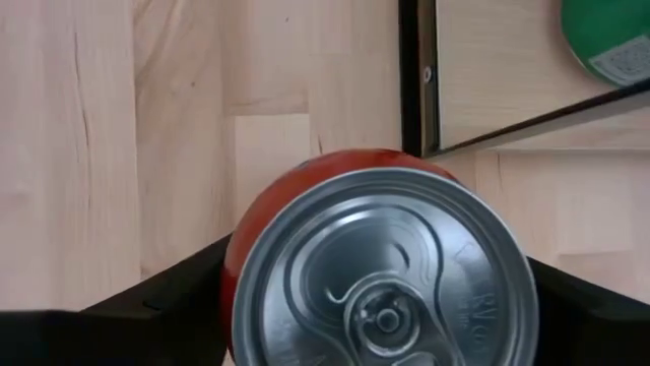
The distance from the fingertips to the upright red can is 4.3 centimeters.
